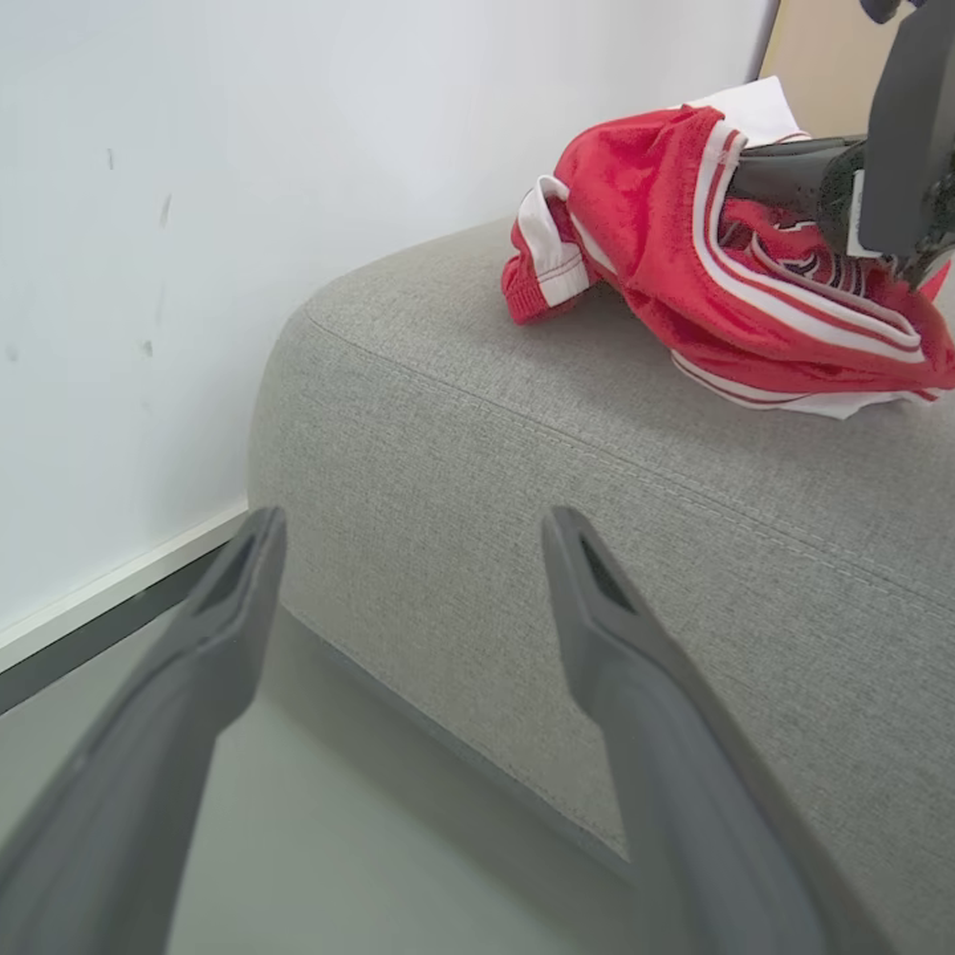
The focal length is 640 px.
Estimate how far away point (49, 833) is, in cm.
6.0
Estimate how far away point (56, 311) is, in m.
0.405
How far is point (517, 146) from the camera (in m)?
0.724
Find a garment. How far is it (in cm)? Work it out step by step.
Position in the image: (793, 326)
Edge pixels: (556, 168), (935, 307)
Size in the image = √((935 - 556)² + (307 - 168)²) = 404 px
Physical size ≈ 17.2 cm
Depth = focal length · physical size / size in the image = 640 · 17.2 / 404 = 27.2 cm
